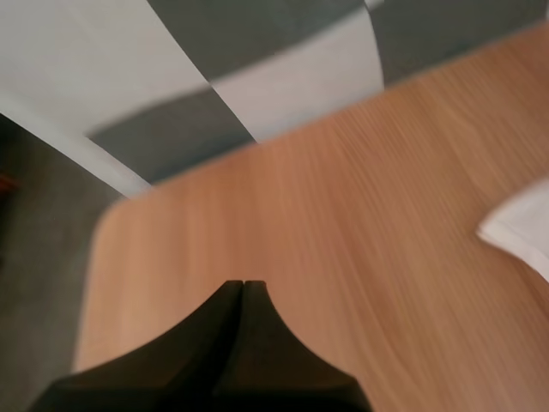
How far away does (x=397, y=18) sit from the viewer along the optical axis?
0.294m

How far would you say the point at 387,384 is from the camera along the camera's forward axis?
0.797 ft

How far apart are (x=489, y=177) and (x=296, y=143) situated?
0.635 feet

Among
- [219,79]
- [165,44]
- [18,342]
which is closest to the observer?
[165,44]

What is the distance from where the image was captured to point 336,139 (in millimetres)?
360

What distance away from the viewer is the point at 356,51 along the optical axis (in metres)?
0.314

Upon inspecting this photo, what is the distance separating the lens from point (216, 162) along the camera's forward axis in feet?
1.375

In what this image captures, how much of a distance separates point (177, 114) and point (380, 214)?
228 millimetres

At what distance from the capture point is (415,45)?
0.317m

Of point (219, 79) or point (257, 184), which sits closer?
point (219, 79)

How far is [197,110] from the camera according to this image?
0.345 m

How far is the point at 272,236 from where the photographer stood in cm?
33.9

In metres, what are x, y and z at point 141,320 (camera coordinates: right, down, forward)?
(-0.150, 0.124, 0.357)

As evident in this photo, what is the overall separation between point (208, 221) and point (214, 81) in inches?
5.95

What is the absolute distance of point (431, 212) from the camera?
284 millimetres

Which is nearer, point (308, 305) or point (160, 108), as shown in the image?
point (308, 305)

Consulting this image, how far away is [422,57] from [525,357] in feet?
0.891

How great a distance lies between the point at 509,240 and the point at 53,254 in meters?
1.822

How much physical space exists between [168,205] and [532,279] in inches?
14.68

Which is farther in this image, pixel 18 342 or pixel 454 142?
pixel 18 342

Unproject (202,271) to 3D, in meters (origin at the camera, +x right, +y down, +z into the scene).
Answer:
(-0.082, 0.070, 0.354)

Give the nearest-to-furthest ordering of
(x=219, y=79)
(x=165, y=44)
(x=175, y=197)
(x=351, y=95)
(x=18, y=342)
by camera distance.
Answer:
(x=165, y=44) → (x=219, y=79) → (x=351, y=95) → (x=175, y=197) → (x=18, y=342)

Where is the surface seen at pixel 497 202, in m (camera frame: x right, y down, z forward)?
(0.175, -0.003, 0.266)
